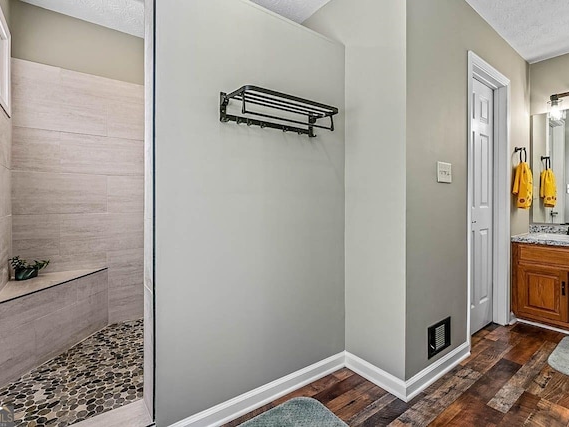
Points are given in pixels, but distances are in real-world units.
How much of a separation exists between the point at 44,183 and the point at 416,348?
3.01 metres

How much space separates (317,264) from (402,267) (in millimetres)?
521

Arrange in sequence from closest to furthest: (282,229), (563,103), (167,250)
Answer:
(167,250) < (282,229) < (563,103)

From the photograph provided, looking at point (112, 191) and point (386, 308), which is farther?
point (112, 191)

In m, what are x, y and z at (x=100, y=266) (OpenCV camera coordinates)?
(-1.66, 0.48, 2.76)

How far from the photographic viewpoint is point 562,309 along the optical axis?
2.79 meters

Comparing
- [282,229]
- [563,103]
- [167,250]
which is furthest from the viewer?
[563,103]

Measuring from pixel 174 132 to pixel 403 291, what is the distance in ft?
5.09

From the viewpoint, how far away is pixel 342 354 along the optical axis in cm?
223

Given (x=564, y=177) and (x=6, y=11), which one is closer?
(x=6, y=11)

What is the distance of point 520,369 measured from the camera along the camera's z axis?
2236 mm

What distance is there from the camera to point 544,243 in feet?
9.37

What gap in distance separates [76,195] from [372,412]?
2.75 m

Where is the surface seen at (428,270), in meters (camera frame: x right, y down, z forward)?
(0.91, 0.36, 2.04)

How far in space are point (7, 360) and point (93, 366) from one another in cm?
49

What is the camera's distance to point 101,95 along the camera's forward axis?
273 cm

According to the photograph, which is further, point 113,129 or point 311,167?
point 113,129

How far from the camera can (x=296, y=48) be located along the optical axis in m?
1.97

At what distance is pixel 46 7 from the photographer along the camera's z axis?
97.7 inches

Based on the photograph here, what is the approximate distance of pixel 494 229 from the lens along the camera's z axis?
303 cm

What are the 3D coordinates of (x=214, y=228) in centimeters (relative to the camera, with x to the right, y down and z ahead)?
(-37, 8, 163)

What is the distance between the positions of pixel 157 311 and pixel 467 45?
2.72m

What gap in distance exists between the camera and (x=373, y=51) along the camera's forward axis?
6.70 ft
